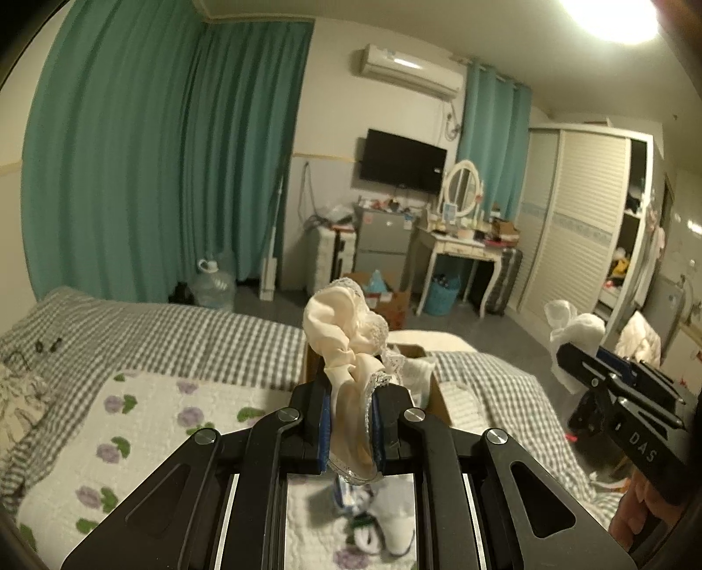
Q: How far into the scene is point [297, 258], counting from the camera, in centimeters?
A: approximately 225.8 cm
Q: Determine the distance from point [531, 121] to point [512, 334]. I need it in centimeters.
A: approximately 231.0 cm
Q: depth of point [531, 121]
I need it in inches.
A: approximately 77.5 in
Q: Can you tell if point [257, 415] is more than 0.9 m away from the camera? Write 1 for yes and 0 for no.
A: 0
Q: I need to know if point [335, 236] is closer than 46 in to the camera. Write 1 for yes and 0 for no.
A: 0
